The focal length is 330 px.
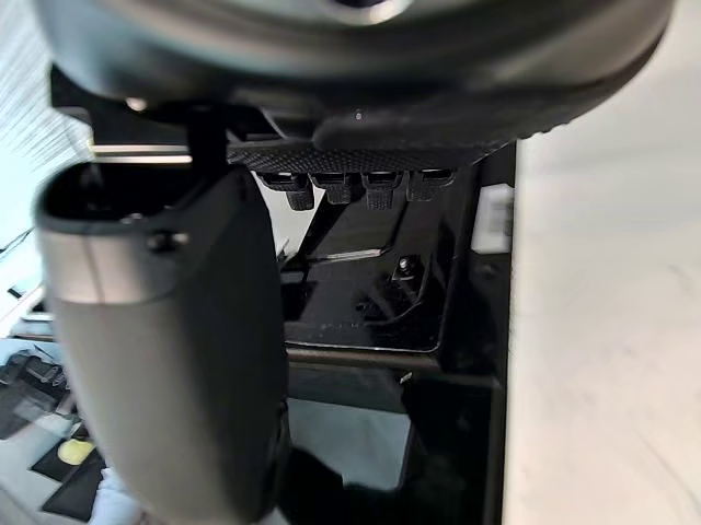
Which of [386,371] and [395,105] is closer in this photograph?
[395,105]

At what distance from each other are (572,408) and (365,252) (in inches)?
3.53

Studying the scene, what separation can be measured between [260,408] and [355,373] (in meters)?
0.050

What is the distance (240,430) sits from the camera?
0.199ft

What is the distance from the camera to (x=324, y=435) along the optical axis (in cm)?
10.1

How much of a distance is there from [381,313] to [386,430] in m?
0.038

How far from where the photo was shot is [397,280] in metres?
0.127

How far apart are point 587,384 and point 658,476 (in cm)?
2.3

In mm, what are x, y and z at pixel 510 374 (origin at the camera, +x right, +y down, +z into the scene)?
(45, 32, 98)

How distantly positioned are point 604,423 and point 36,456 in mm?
196

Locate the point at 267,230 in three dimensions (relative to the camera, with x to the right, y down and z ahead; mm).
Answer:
(-17, -7, 64)

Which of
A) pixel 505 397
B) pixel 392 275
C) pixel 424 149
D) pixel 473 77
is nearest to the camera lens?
pixel 473 77

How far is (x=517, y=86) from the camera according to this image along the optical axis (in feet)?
0.147

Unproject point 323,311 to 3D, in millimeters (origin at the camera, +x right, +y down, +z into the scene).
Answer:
(-13, 18, 130)

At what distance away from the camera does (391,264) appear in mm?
134

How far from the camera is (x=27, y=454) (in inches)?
5.26

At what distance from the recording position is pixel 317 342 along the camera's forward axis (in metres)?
0.121

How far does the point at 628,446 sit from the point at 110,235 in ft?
0.357

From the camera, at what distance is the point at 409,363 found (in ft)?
0.339

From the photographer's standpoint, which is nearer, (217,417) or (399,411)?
(217,417)

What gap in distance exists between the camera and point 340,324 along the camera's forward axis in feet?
0.402

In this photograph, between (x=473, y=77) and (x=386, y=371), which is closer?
(x=473, y=77)

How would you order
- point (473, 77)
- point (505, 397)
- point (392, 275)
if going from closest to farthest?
1. point (473, 77)
2. point (505, 397)
3. point (392, 275)
